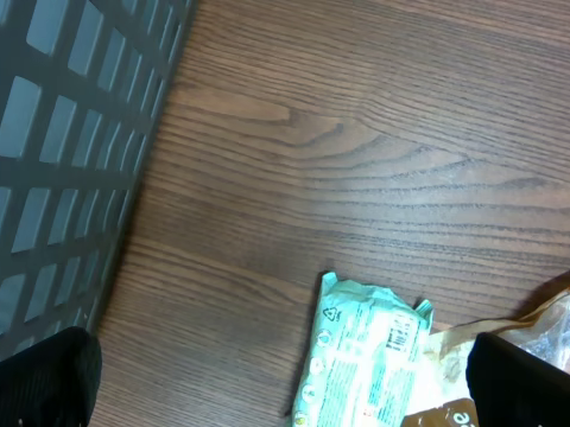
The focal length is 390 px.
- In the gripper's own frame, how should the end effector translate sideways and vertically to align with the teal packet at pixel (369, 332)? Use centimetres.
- Move the gripper 6.2 cm right and 11.2 cm down.
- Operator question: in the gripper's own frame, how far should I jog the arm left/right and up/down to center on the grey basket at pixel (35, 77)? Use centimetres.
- Aligning the claw with the grey basket at pixel (35, 77) in the gripper's frame takes 8.2 cm left and 5.7 cm up.
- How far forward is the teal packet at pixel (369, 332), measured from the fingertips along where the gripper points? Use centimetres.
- 12.6 cm in the pointing direction.
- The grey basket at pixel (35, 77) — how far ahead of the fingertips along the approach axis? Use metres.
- 0.066 m from the fingertips.
